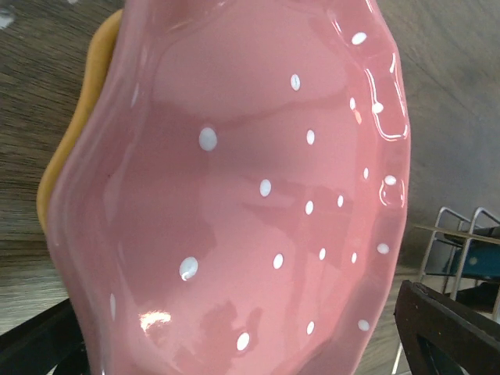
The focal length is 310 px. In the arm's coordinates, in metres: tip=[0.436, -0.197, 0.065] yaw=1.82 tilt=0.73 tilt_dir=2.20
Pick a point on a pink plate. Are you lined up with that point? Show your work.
Pink plate: pixel (228, 207)
Spot straight below the gripper: (190, 260)
Offset right in the picture ~ 0.021 m
Offset up in the picture ~ 0.018 m
Picture right, in the arm's axes = (cos(yaw), sin(yaw)) = (cos(1.82), sin(1.82)) = (-0.247, 0.969)
Picture up, in the arm's axes = (-sin(yaw), cos(yaw)) = (-0.969, -0.247)
Move = offset right * picture right + offset up * picture up = 0.021 * (-0.247, 0.969) + 0.018 * (-0.969, -0.247) = (-0.023, 0.016) m
Goal = tip + move = (0.436, -0.197) + (-0.023, 0.016) = (0.413, -0.181) m
Distance to move = sqrt((-0.023)**2 + 0.016**2) = 0.028 m
Lined up (within 0.02 m)? 0.028 >= 0.02, so no
